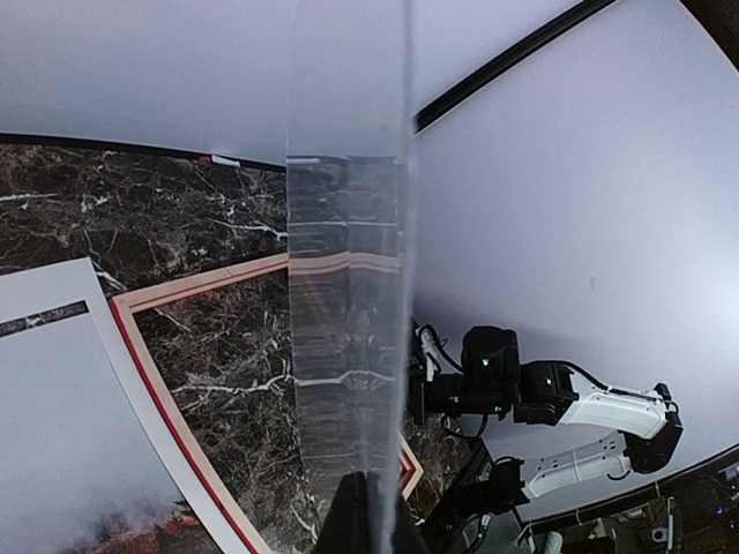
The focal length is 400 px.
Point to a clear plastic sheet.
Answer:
[346, 346]

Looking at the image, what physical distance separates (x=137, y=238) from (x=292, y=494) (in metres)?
0.372

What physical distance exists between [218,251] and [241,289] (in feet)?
0.212

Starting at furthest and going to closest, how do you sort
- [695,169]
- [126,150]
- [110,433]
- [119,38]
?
[695,169] → [126,150] → [119,38] → [110,433]

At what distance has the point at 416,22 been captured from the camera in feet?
1.825

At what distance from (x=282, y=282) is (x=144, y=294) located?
0.242 metres

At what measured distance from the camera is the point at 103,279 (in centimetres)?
38.0

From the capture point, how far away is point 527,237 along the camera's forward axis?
78.7cm

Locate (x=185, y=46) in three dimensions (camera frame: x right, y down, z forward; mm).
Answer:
(-217, -289, 403)

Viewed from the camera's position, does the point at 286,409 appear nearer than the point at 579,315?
Yes

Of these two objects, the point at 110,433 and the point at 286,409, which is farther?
the point at 286,409

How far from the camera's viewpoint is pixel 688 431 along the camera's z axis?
1.981ft

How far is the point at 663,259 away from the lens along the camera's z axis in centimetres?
63.3

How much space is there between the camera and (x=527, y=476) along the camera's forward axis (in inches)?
22.90

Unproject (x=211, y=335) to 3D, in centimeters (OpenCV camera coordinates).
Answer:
(-18.4, 7.1, 46.7)

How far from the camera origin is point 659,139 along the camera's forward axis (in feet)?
2.004

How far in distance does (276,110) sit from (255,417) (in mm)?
481

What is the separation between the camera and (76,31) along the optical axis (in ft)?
0.960
